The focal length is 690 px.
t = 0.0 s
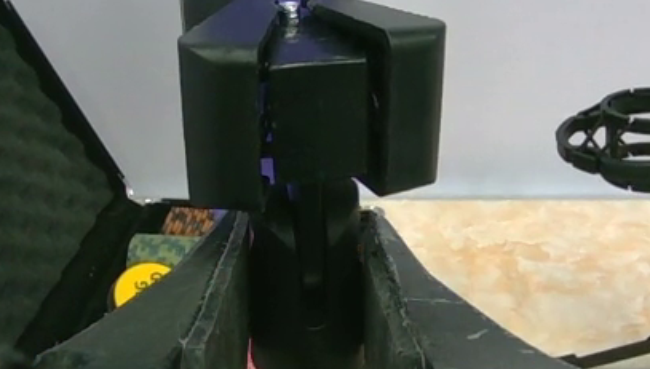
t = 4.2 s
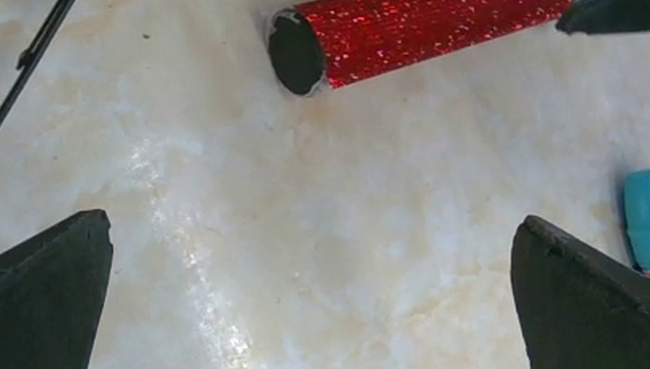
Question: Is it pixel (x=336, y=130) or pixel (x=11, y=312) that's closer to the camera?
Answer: pixel (x=11, y=312)

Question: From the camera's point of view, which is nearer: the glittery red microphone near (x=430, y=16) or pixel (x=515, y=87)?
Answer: the glittery red microphone near (x=430, y=16)

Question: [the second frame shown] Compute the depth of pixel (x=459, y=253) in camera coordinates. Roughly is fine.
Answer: 36 centimeters

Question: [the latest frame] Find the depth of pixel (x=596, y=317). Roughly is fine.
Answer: 11 centimeters

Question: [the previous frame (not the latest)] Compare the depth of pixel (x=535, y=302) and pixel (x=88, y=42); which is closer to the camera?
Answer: pixel (x=535, y=302)

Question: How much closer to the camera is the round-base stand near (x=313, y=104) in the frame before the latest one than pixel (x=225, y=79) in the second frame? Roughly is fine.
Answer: 20 centimeters

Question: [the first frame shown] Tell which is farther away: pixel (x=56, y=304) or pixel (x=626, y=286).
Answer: pixel (x=626, y=286)

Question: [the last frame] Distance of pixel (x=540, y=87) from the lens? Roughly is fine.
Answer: 42 centimeters

